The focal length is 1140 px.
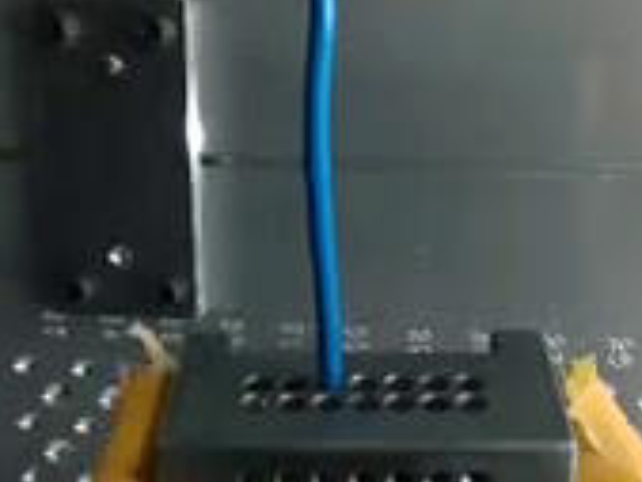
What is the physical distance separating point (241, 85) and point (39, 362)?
0.116 metres

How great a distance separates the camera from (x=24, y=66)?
0.354m

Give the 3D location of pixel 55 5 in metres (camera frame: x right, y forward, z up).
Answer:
(-0.079, 0.344, 0.070)

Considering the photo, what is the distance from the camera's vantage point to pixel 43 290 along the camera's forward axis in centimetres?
37.0

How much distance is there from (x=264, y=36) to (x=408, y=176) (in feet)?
0.194

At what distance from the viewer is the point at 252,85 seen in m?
0.340

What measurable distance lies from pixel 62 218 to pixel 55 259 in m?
0.014

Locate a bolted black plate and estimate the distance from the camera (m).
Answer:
(112,157), 0.352 m

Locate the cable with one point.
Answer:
[324, 100]

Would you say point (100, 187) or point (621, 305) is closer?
point (621, 305)

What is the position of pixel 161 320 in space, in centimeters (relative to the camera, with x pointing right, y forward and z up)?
(-5.1, 36.3, -2.5)

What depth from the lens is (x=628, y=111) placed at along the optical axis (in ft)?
1.049

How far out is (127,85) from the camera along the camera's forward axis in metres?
0.344

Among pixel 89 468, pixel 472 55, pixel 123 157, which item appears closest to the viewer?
pixel 472 55

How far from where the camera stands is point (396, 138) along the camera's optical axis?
0.335 meters

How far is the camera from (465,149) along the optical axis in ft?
1.089

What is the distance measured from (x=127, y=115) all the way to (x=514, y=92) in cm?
11.6

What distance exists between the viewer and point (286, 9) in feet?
1.091
